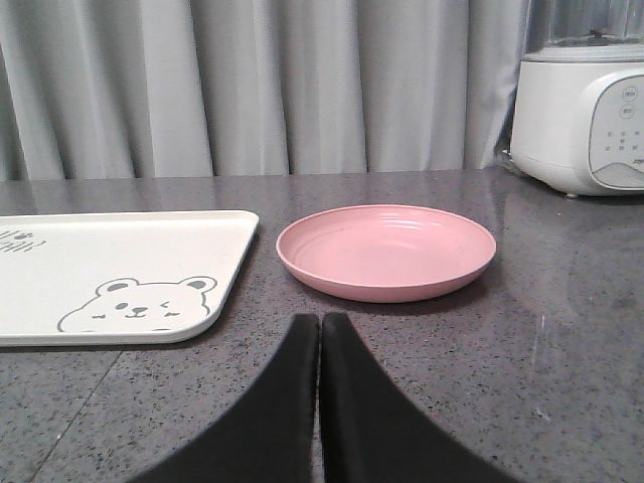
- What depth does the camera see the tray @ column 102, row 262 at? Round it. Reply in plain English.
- Its depth is about 50 centimetres.
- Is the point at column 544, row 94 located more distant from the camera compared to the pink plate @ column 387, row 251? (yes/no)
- Yes
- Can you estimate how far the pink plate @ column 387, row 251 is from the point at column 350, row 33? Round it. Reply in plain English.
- 40 centimetres or so.
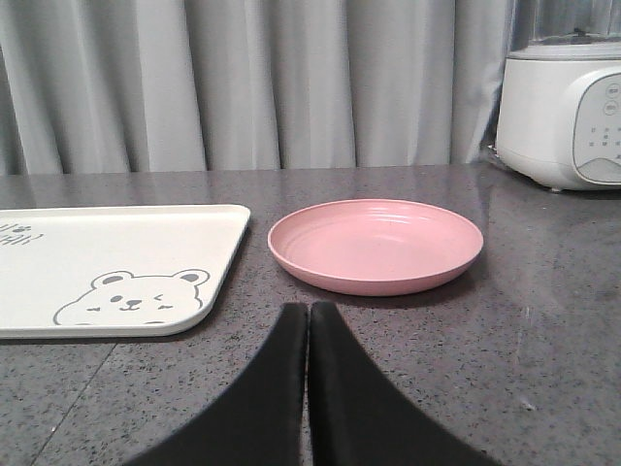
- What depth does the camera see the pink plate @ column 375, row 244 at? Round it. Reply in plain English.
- Its depth is about 49 centimetres.
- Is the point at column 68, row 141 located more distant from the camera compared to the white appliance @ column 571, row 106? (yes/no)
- Yes
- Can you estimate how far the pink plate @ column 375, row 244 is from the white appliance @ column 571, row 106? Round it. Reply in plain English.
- 30 centimetres or so.
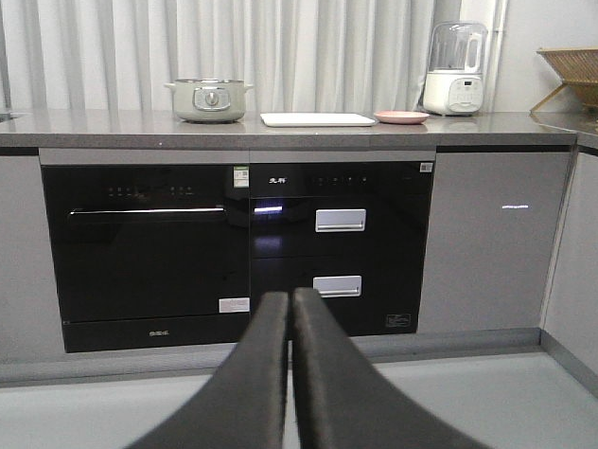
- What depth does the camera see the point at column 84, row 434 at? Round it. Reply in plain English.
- Its depth is about 137 centimetres.
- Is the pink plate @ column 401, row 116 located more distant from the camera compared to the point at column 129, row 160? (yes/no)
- Yes
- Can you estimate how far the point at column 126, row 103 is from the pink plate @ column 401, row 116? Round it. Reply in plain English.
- 111 centimetres or so.
